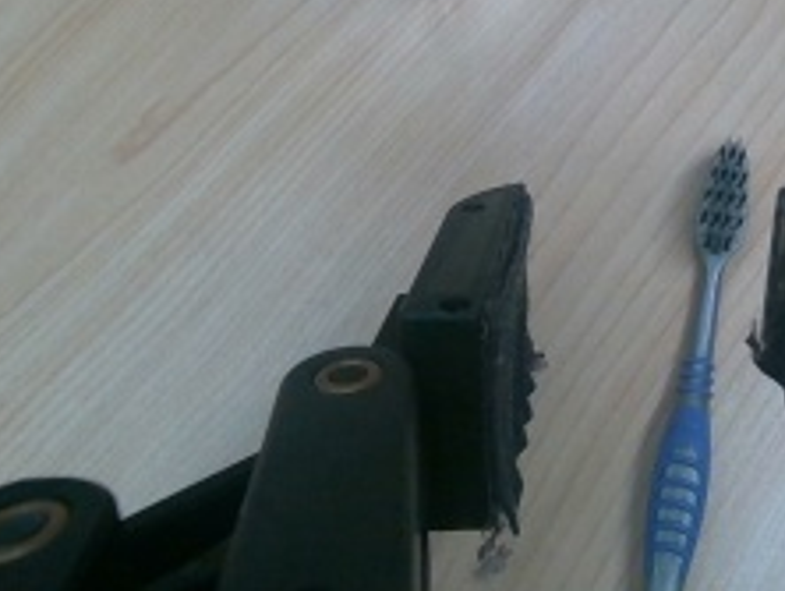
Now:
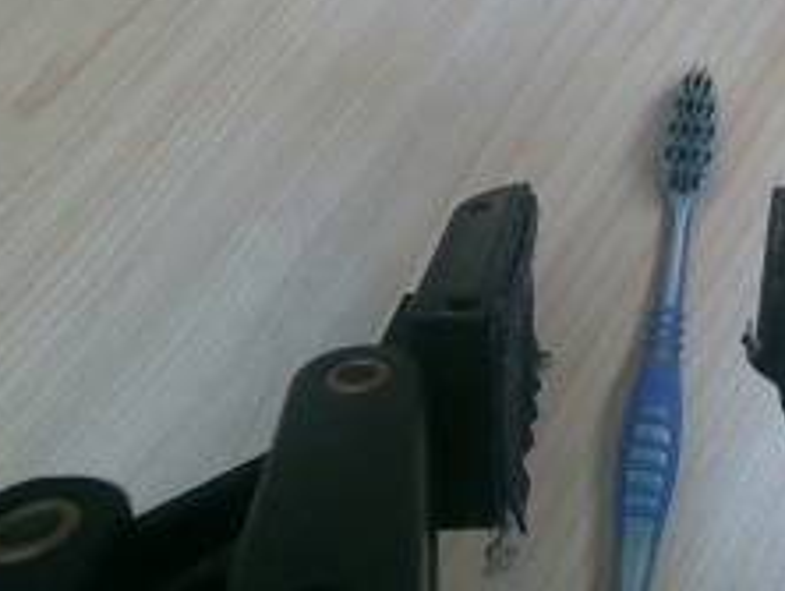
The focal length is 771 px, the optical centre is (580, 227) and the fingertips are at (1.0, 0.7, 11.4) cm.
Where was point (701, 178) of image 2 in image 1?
[733, 240]
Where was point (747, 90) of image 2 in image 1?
[776, 162]
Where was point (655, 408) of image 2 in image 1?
[686, 451]
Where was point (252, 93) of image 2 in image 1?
[327, 147]
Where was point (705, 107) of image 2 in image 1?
[738, 177]
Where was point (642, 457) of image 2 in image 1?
[672, 496]
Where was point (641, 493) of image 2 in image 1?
[671, 530]
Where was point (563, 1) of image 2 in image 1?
[610, 76]
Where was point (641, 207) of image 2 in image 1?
[677, 265]
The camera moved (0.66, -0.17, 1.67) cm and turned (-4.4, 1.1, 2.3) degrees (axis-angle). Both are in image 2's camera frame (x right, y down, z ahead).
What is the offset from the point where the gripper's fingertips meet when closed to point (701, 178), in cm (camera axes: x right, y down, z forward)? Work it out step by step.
Same point in image 1: (733, 240)
Lens distortion: small
Corrected for the turn = (733, 240) rotated by (4.4, -1.1, -2.3) degrees = (717, 175)
Parallax in x = 717 - 701 = 16 px
Pixels from centre = 717 - 580 = 137 px
Depth = (focal length * move right - pixels from centre * move ahead) / parallax = (771 * 0.66 - 137 * 1.67) / 16 = (508.86 - 228.79) / 16 = 280.07 / 16 = 17.5 cm
Right of the camera = (x - centre x) * depth / focal length = (701 - 580) * 17.5 / 771 = 2.7 cm
Down from the camera = (y - centre y) * depth / focal length = (178 - 227) * 17.5 / 771 = -1.1 cm
From the fingertips = (right, down, depth) - fingertips = (2.7, -1.1, 17.5) - (1.0, 0.7, 11.4) = (1.7, -1.8, 6.1) cm
Would closing now pinch that exact spot? no
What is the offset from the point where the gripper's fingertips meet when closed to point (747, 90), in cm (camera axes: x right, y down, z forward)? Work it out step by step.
Same point in image 1: (776, 162)
Lens distortion: small
Corrected for the turn = (776, 162) rotated by (4.4, -1.1, -2.3) degrees = (758, 95)
Parallax in x = 758 - 747 = 11 px
Pixels from centre = 758 - 580 = 178 px
Depth = (focal length * move right - pixels from centre * move ahead) / parallax = (771 * 0.66 - 178 * 1.67) / 11 = (508.86 - 297.26) / 11 = 211.6 / 11 = 19.2 cm
Right of the camera = (x - centre x) * depth / focal length = (747 - 580) * 19.2 / 771 = 4.2 cm
Down from the camera = (y - centre y) * depth / focal length = (90 - 227) * 19.2 / 771 = -3.4 cm
From the fingertips = (right, down, depth) - fingertips = (4.2, -3.4, 19.2) - (1.0, 0.7, 11.4) = (3.2, -4.1, 7.8) cm
Would closing now pinch that exact spot? no
